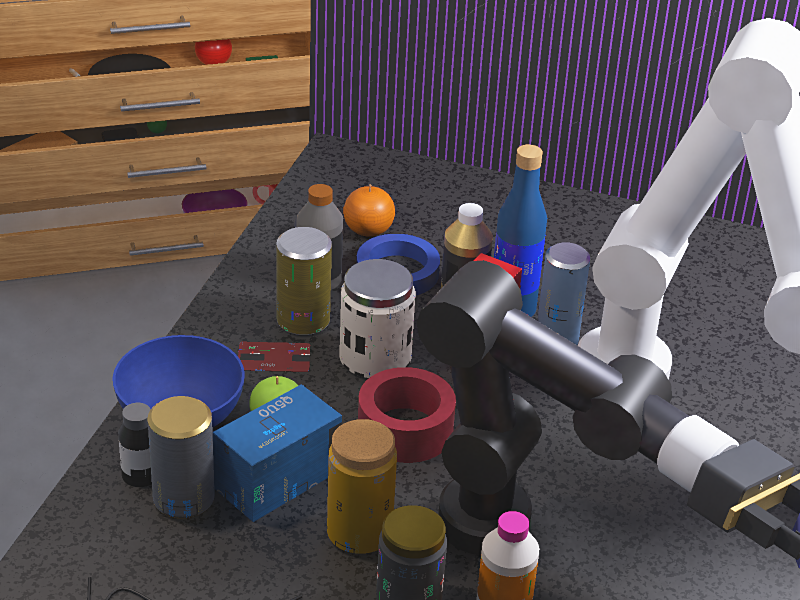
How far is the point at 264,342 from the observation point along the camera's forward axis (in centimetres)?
195.2

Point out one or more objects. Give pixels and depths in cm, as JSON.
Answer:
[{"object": "jar", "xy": [360, 484], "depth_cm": 161.1}]

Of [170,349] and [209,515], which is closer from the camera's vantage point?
[209,515]

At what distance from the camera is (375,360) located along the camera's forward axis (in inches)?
74.08

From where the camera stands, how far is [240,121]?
128.89 inches

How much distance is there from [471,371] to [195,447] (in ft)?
0.990

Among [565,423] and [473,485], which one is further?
[565,423]

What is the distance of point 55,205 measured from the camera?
319.5 cm

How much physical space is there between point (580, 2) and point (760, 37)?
503 millimetres

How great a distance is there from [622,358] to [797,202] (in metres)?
0.237

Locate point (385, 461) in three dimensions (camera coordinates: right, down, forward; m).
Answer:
(-0.015, 0.162, 1.609)

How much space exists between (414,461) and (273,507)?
0.174 m

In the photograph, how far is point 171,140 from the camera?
3.019m

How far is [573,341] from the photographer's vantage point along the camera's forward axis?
6.409ft

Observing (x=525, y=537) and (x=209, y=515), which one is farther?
(x=209, y=515)

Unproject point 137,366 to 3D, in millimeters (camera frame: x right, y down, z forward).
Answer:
(-302, 77, 1847)

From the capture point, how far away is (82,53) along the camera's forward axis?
3.184 m

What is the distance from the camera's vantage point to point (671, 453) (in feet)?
5.107
